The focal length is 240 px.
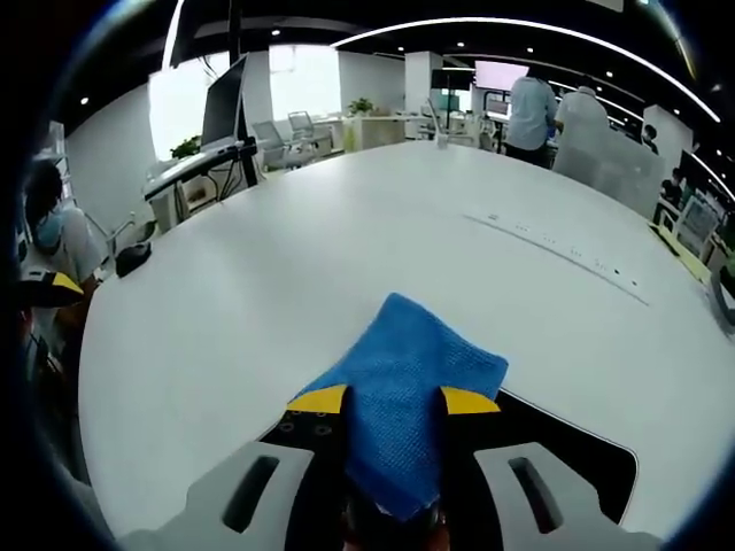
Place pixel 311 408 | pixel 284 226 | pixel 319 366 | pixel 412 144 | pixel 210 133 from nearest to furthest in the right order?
pixel 311 408 → pixel 319 366 → pixel 284 226 → pixel 210 133 → pixel 412 144

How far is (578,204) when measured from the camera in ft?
1.274

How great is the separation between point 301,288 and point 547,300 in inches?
9.06

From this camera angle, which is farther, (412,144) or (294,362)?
(412,144)

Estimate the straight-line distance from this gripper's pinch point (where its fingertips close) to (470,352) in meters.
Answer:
0.041

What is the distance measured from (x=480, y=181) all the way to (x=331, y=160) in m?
0.414

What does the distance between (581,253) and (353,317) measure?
0.310m

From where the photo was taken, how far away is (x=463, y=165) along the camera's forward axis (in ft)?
1.787

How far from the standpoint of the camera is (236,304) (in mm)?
199

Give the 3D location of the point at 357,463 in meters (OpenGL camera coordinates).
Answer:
(-0.011, -0.084, -0.088)

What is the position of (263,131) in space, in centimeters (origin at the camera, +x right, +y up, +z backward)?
(-132.1, 166.8, -209.9)

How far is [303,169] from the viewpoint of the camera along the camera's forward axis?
56.8cm

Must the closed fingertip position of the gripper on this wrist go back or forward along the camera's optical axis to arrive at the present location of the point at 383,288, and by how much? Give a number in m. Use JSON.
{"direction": "forward", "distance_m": 0.082}

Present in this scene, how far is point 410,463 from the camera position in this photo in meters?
0.087

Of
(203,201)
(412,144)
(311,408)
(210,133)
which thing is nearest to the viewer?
(311,408)

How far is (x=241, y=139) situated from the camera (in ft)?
1.720

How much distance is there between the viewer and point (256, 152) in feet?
1.947

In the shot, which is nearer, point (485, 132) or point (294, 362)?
point (294, 362)

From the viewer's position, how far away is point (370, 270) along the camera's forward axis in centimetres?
22.9

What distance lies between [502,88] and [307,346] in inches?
124.58

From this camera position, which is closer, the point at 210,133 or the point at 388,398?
the point at 388,398

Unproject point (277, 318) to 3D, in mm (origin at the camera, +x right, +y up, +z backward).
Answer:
(-86, -32, -186)

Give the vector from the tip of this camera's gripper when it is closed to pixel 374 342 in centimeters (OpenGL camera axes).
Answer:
(-1.5, 1.9, -1.0)

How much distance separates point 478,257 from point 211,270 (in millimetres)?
309

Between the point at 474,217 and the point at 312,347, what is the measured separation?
0.268 metres

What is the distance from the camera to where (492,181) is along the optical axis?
1.473 feet

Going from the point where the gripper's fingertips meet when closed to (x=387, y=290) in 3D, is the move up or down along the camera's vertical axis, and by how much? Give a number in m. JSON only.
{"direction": "up", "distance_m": 0.046}
